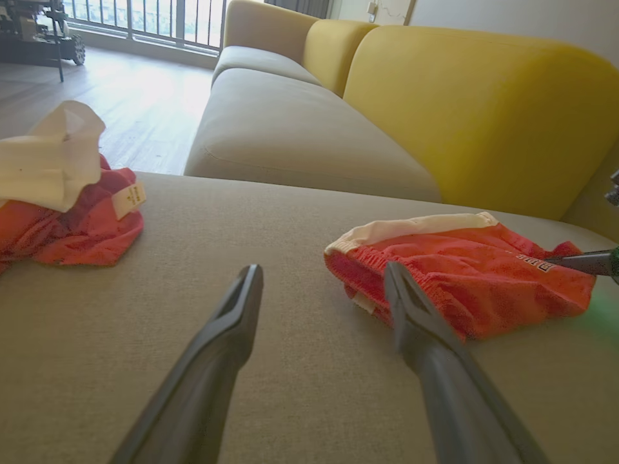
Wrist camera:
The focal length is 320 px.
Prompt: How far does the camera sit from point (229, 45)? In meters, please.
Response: 2.595 meters

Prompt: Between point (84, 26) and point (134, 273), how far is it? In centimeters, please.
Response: 411.1 centimeters

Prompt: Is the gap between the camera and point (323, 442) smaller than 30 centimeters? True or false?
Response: true

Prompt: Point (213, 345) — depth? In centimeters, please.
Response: 7.3 centimeters

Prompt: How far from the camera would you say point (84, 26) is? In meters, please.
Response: 3.141 meters

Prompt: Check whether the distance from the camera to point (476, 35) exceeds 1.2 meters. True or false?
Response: false

